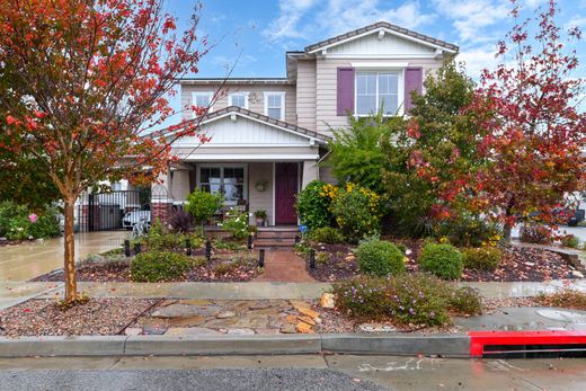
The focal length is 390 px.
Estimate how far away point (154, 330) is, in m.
4.879
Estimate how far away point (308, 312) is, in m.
5.637
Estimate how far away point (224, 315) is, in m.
5.566
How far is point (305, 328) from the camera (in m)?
4.992
